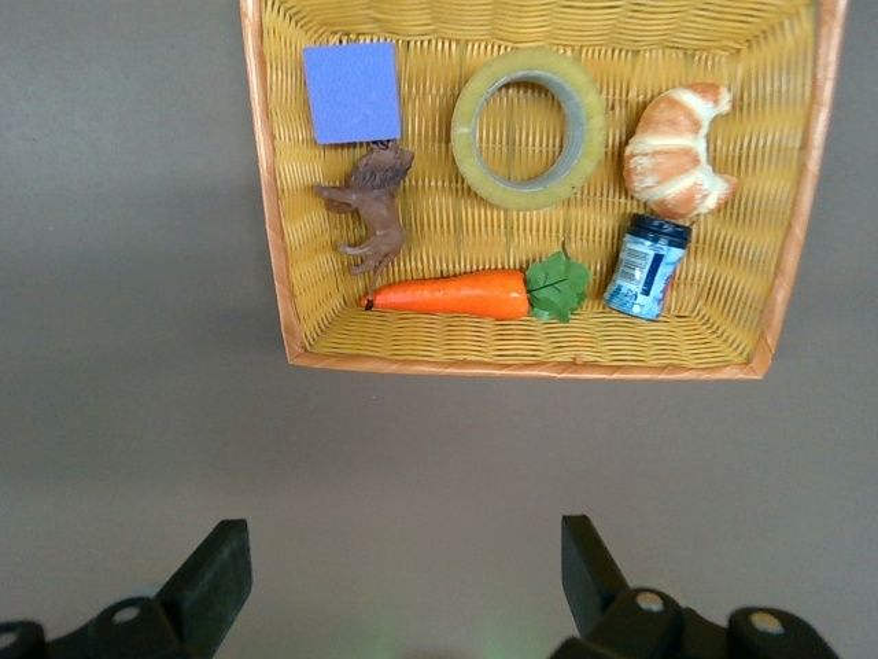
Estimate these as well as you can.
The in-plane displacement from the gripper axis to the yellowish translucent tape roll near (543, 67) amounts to 8.3 centimeters to the right and 21.7 centimeters up.
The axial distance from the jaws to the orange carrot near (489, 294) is 28.3 centimeters.
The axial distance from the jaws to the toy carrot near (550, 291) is 27.8 centimeters.
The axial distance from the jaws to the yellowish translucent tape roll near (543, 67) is 22.6 centimeters.
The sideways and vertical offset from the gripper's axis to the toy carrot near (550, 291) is 10.2 centimeters to the right and 6.0 centimeters up.
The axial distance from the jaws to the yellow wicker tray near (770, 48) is 23.3 centimeters.
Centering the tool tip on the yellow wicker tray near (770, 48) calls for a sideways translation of 24.5 centimeters to the right.
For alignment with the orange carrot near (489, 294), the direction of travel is right.
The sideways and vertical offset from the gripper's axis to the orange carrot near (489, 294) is 5.2 centimeters to the right and 5.8 centimeters up.
